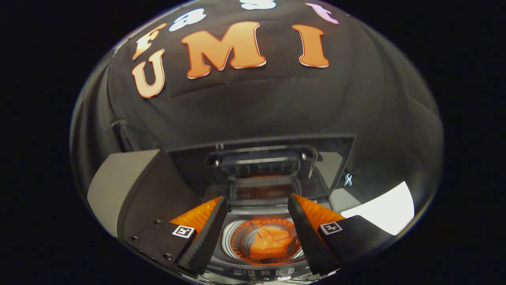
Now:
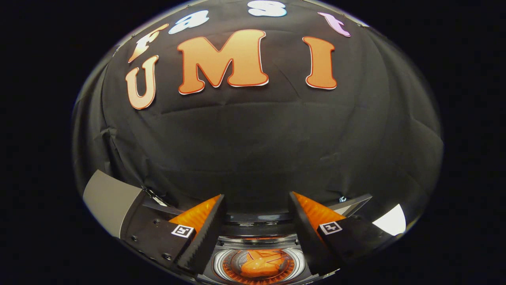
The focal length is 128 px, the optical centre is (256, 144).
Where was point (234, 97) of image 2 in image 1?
[237, 77]
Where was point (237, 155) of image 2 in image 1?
[244, 129]
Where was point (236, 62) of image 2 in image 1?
[236, 49]
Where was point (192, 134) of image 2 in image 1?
[201, 112]
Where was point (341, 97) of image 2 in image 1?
[334, 73]
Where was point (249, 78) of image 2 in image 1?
[249, 60]
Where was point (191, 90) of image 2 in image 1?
[198, 74]
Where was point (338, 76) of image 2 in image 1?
[329, 56]
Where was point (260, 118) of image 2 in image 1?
[262, 94]
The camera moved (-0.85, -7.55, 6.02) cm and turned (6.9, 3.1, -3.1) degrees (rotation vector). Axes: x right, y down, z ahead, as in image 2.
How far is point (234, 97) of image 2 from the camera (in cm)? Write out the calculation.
Match in image 1: (237, 77)
Lens distortion: too large to triangulate
Depth: about 45.6 cm
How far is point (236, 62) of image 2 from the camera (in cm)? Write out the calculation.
Match in image 1: (236, 49)
Lens distortion: too large to triangulate
Depth: about 37.8 cm
